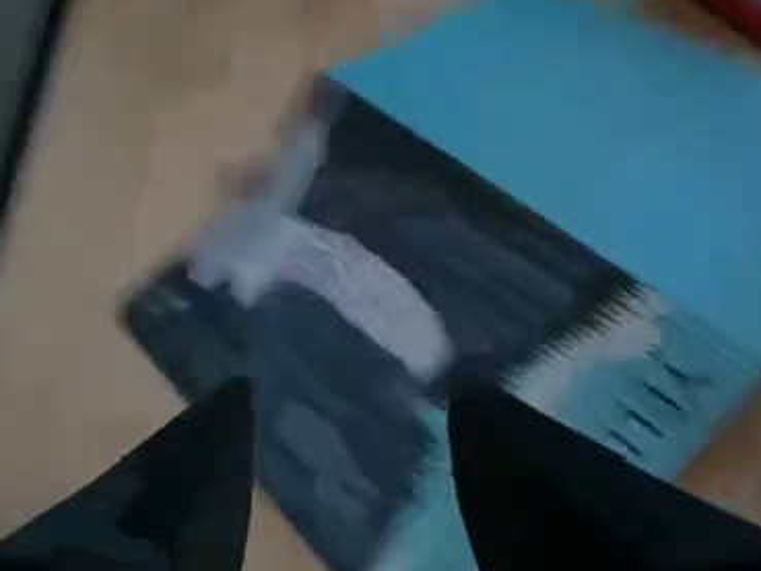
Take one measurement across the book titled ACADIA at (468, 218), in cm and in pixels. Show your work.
True span ≈ 23.8 cm
Endpoints: (321, 81), (706, 439)
Span in the image = √((706 − 321)² + (439 − 81)²) = 526 px
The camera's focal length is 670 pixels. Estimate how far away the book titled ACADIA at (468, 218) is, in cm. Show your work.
Distance from the camera = focal length × true span ÷ span in the image = 670 × 23.8 ÷ 526 = 30.3 cm
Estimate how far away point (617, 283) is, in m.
0.269
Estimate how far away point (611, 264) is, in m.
0.273
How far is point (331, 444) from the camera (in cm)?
26.8
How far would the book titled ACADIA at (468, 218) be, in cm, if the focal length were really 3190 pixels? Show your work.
Distance from the camera = focal length × true span ÷ span in the image = 3190 × 23.8 ÷ 526 = 144.3 cm
